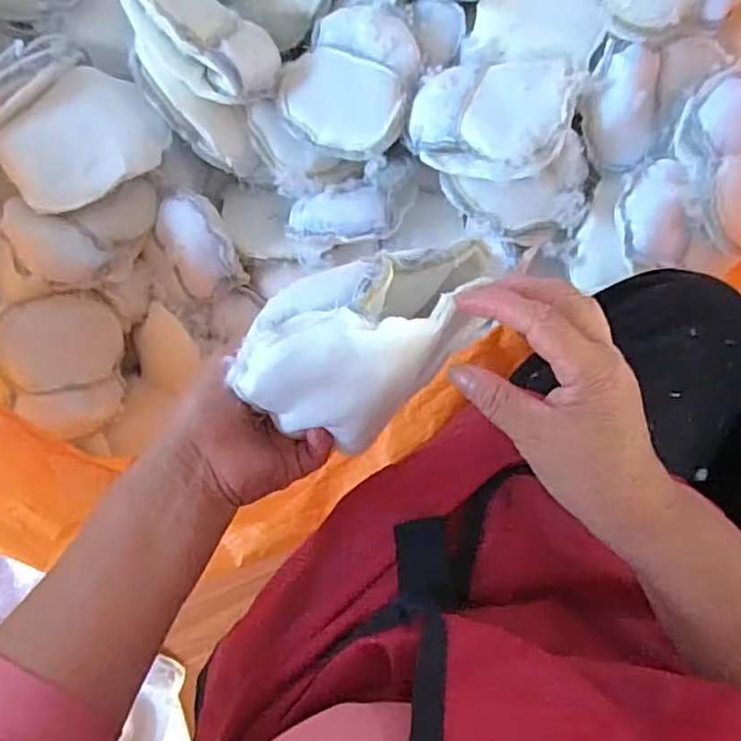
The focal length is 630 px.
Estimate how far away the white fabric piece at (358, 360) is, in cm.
35.2
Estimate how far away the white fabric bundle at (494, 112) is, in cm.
66.4
